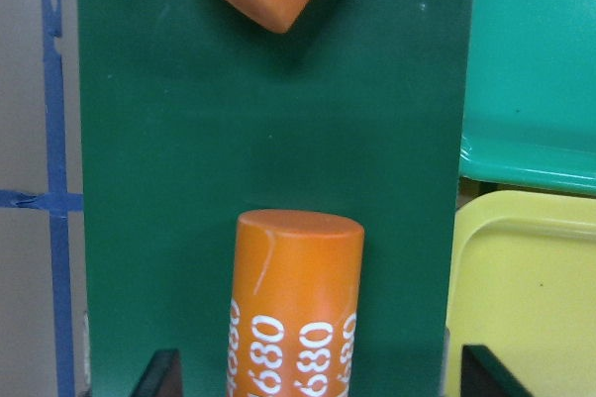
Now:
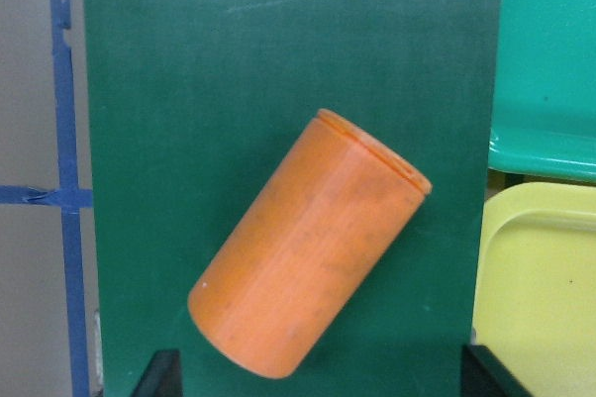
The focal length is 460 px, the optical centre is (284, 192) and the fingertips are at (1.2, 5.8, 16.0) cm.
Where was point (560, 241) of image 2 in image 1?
[532, 246]
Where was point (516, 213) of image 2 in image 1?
[489, 219]
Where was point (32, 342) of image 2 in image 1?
[18, 343]
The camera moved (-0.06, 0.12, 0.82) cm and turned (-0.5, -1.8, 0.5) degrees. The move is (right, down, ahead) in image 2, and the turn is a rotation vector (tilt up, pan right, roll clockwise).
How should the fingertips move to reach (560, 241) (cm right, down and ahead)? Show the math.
Match in image 1: (532, 246)
Lens distortion: small
With the camera's turn undone = (532, 246) rotated by (0.5, 1.8, -0.5) degrees = (551, 241)
Disparity in x = 551 − 560 = -9 px, too small to triangulate
Depth ≈ 24.7 cm
Right of the camera = (x − centre x) × depth / focal length = (560 − 284) × 24.7 / 460 = 14.8 cm
Down from the camera = (y − centre y) × depth / focal length = (241 − 192) × 24.7 / 460 = 2.6 cm
Offset = (right, down, depth) − fingertips = (14.8, 2.6, 24.7) − (1.2, 5.8, 16.0) = (13.6, -3.2, 8.7) cm
Is that point where the fingertips would close? no
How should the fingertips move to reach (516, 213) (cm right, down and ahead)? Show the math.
Match in image 1: (489, 219)
Lens distortion: small
With the camera's turn undone = (489, 219) rotated by (0.5, 1.8, -0.5) degrees = (507, 213)
Disparity in x = 507 − 516 = -9 px, too small to triangulate
Depth ≈ 21.6 cm
Right of the camera = (x − centre x) × depth / focal length = (516 − 284) × 21.6 / 460 = 10.9 cm
Down from the camera = (y − centre y) × depth / focal length = (213 − 192) × 21.6 / 460 = 1.0 cm
Offset = (right, down, depth) − fingertips = (10.9, 1.0, 21.6) − (1.2, 5.8, 16.0) = (9.7, -4.8, 5.6) cm
Is that point where the fingertips would close? no
